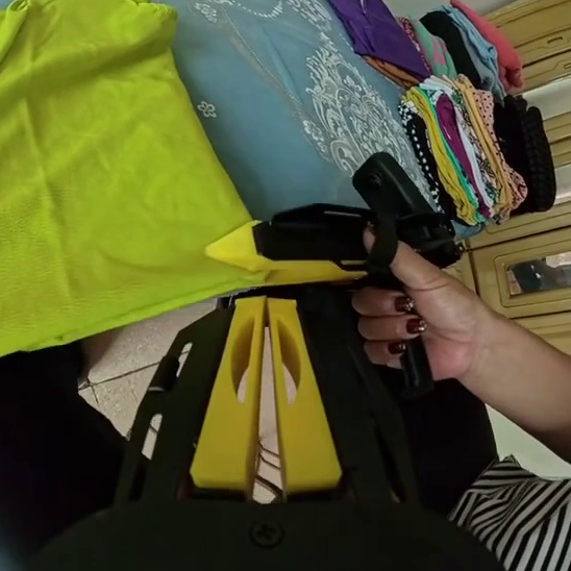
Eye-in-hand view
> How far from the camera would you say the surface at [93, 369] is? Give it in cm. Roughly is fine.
95 centimeters
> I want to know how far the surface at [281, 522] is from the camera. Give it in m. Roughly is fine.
0.05 meters
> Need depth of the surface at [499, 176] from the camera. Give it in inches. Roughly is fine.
37 inches
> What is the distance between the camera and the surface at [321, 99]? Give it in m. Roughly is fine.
0.70 meters
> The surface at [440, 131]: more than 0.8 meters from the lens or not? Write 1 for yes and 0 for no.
1
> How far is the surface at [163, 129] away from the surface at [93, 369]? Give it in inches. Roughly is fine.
39 inches
